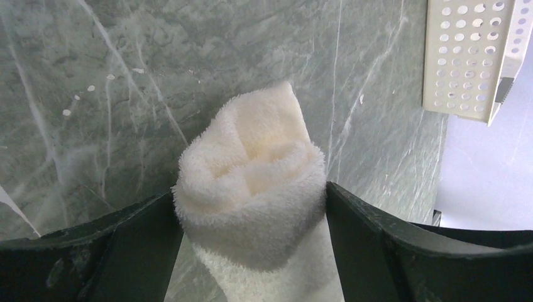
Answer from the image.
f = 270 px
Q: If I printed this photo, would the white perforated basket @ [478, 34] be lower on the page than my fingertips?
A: no
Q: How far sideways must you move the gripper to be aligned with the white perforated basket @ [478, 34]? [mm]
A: right 243
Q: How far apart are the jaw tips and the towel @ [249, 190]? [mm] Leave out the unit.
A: 32
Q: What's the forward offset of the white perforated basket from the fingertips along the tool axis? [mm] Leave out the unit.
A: 215
